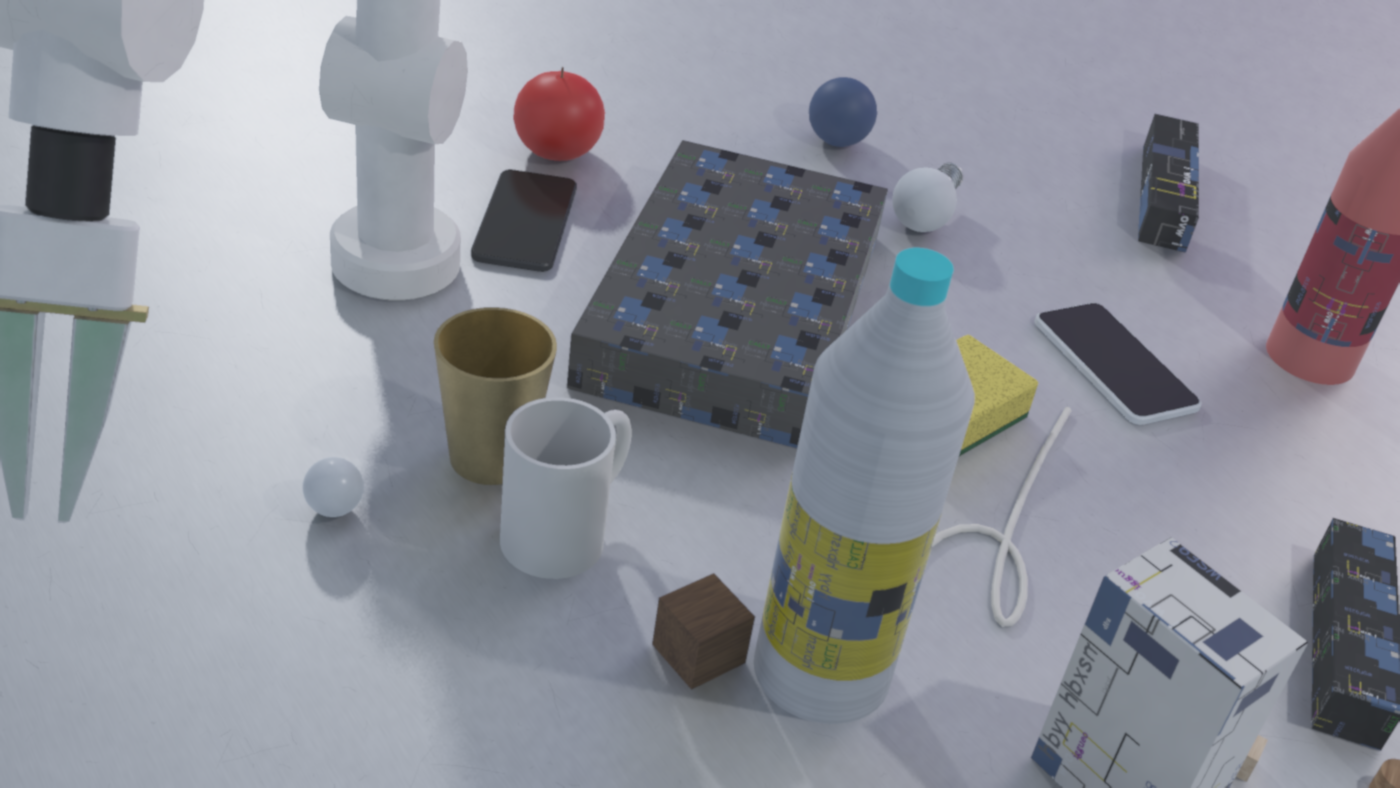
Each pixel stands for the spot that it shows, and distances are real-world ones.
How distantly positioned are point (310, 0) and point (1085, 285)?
85.5 centimetres

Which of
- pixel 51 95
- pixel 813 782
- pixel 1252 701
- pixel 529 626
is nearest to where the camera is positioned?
pixel 51 95

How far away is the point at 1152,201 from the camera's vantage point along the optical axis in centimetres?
141.5

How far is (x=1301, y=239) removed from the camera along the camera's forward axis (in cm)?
147.4

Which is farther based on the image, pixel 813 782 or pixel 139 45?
pixel 813 782

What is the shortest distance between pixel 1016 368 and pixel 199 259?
656mm

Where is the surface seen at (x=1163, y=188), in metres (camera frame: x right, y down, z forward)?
(0.434, -0.192, 1.437)

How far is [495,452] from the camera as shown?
3.436 ft

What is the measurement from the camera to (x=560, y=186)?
137.3 centimetres

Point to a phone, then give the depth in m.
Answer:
(524,220), 1.323 m

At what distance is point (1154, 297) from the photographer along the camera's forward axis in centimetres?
136.2

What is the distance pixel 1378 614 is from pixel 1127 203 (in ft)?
1.886

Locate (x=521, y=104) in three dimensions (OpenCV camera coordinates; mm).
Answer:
(-161, -261, 1383)

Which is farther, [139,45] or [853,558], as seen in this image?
[853,558]

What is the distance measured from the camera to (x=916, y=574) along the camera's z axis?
2.889ft

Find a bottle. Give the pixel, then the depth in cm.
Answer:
[865,499], 82.6 cm

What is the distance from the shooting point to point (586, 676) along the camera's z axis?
3.109ft

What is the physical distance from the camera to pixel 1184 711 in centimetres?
82.4

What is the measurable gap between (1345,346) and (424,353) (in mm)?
748
